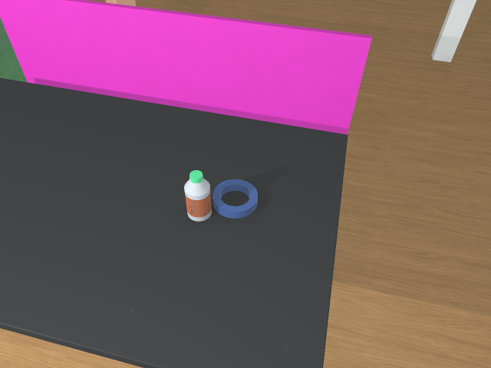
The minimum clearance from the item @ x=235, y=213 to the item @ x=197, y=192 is 0.9 centimetres.
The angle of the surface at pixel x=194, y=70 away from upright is 0°.
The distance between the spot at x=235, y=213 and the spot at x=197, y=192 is 11.6 centimetres.
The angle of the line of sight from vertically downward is 45°.
